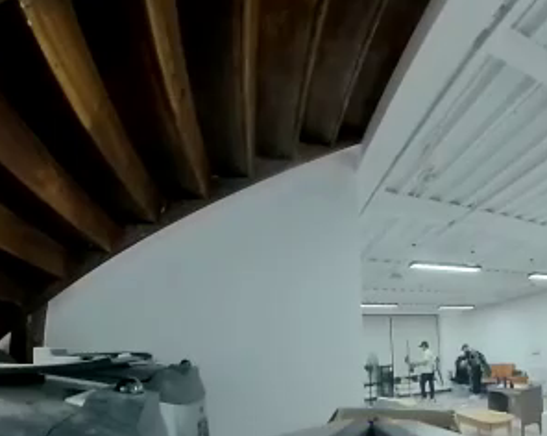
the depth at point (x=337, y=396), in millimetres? 1290 millimetres or so.
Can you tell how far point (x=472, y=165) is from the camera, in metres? I'd estimate 1.907 metres.
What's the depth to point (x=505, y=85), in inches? I'd estimate 49.7 inches.
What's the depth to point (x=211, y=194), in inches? It's 62.4 inches away.
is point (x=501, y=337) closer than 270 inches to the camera yep
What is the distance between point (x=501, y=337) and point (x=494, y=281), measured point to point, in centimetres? About 164.3 centimetres apart.
